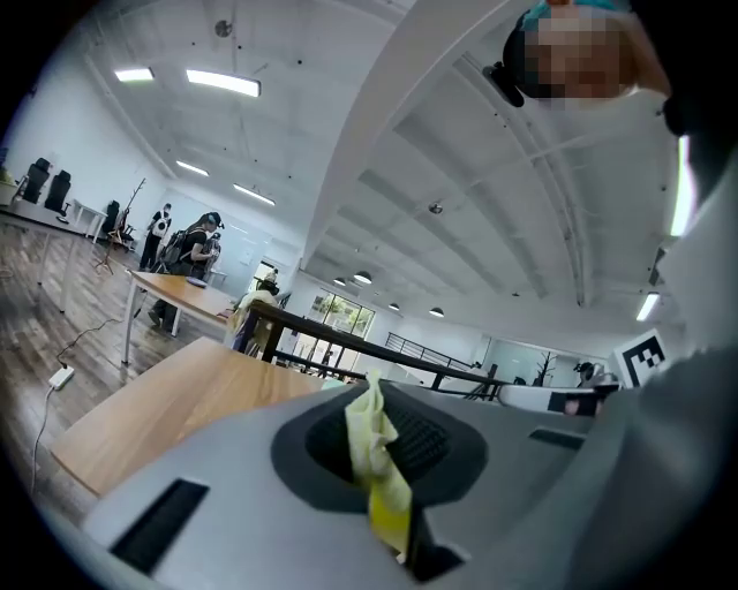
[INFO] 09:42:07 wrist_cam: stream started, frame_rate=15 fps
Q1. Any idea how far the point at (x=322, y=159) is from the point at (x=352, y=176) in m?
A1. Best guess: 2.39 m.

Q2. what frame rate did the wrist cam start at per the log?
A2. 15 fps

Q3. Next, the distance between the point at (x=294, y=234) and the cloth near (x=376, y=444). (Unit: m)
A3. Somewhere around 5.35 m.

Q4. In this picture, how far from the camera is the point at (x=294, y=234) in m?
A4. It's about 4.64 m away.

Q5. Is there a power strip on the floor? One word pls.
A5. Yes

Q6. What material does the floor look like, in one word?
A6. Wood

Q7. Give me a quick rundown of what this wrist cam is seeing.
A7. It's a fisheye view of a large indoor room with white walls, a high ceiling and strip lights. A grey device with a strip of yellowish material on it fills the foreground, with wooden tables and a railing behind it. Several people are around, including one up close at the top right with a blurred face.

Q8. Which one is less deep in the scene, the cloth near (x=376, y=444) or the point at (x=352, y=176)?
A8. The closer one is the cloth near (x=376, y=444).

